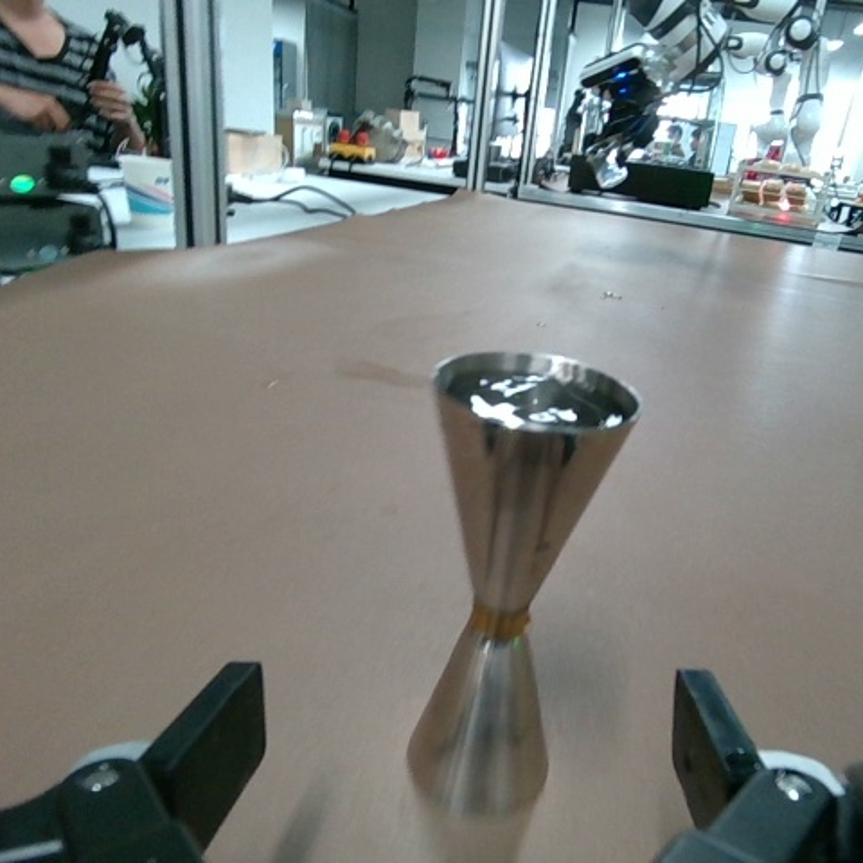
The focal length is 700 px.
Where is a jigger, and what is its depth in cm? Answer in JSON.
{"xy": [536, 423], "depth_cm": 14.8}
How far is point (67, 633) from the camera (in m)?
0.23
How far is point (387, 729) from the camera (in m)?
0.21
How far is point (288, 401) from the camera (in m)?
0.43
